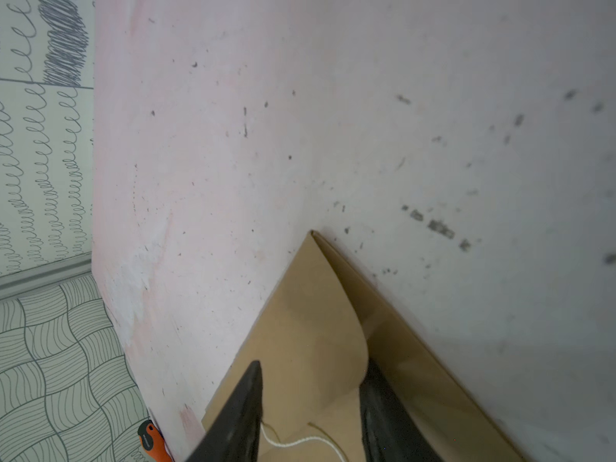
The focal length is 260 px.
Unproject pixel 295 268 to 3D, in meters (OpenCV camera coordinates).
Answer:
(-0.005, 0.015, 0.109)

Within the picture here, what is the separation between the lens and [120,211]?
0.274 meters

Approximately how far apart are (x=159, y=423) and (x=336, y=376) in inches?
17.97

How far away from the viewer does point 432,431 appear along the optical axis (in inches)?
3.37

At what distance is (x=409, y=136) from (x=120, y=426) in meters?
0.634

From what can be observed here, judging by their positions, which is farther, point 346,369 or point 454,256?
point 346,369

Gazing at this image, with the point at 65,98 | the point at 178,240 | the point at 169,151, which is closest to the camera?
the point at 169,151

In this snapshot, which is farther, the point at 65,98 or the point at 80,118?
the point at 80,118

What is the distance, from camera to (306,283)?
0.347ft

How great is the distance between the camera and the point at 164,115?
0.160 metres

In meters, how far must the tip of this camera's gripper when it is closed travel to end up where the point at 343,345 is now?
0.016

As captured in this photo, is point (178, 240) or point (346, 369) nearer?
point (346, 369)

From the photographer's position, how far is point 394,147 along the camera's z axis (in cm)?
7.4

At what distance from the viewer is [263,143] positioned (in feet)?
0.354

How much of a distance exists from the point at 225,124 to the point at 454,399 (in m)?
0.132

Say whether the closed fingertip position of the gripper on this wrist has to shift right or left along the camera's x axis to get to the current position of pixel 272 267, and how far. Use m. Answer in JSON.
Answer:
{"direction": "left", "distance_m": 0.018}

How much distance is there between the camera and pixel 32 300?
0.475 m

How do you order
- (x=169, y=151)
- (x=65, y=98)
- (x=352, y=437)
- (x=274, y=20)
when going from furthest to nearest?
1. (x=65, y=98)
2. (x=169, y=151)
3. (x=352, y=437)
4. (x=274, y=20)

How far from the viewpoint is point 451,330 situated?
0.075 meters

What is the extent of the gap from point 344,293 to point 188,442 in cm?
34.9

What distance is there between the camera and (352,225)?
89 millimetres

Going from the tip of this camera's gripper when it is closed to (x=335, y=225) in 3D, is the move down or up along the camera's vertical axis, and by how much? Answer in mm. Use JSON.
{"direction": "up", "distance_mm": 51}

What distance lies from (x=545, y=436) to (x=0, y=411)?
657 mm

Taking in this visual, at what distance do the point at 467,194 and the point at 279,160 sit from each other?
0.221 feet

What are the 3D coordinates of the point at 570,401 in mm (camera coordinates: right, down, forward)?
(62, 37, 61)

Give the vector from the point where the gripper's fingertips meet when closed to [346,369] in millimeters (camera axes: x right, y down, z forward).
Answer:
(14, 0, 3)

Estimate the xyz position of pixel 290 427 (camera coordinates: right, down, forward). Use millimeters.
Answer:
(-9, 95, 136)
